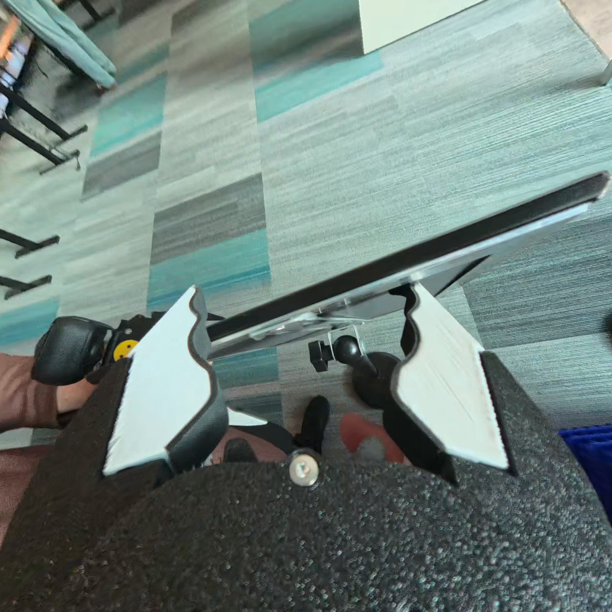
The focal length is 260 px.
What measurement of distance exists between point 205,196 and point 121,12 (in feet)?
12.782

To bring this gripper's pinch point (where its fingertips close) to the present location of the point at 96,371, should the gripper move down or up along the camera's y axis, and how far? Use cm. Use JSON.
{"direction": "down", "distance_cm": 6.6}

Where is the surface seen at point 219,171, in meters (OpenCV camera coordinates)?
(-0.638, -0.986, 1.885)

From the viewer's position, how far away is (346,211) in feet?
4.751

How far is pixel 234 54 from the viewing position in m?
2.261

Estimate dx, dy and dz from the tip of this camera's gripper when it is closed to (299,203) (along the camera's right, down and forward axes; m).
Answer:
(-0.040, -0.615, 1.418)

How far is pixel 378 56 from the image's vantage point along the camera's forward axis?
170.2 cm

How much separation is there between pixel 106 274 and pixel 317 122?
1.889 metres

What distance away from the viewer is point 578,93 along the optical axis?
1.222m

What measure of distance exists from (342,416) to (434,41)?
2263 mm

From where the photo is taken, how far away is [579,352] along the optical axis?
958mm

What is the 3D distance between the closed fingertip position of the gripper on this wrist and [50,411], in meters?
0.384

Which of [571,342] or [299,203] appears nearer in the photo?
[571,342]

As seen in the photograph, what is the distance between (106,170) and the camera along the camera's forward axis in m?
2.394

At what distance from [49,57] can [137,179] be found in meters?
3.873

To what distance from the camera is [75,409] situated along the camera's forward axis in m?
0.316

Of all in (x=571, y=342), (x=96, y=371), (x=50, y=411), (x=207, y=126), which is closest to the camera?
(x=96, y=371)

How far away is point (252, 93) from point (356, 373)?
2.248 meters

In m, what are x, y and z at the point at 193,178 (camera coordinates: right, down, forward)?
(-0.864, -0.978, 1.962)

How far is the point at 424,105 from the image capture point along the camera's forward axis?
1.481m

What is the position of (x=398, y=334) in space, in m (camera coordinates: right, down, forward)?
(0.427, 0.130, 1.179)

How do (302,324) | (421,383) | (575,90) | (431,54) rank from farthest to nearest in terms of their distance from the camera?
(431,54) → (575,90) → (302,324) → (421,383)

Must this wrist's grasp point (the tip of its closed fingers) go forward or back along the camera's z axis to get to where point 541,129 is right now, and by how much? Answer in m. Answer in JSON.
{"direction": "forward", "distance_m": 1.077}

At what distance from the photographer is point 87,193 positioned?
7.821 feet

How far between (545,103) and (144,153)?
2.819m

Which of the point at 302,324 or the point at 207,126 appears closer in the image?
the point at 302,324
